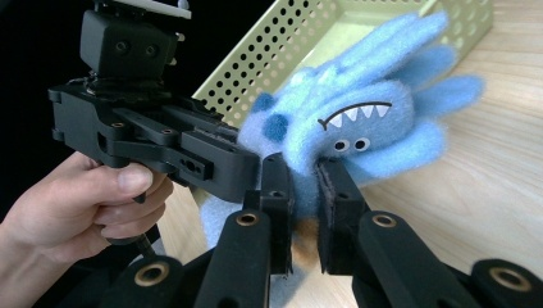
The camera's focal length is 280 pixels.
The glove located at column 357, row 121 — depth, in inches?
3.7 in
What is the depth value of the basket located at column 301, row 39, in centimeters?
37.1 cm
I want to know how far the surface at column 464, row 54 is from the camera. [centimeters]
23.7 cm
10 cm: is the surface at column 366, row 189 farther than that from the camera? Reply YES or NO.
YES
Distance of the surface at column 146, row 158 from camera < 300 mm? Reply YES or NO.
YES
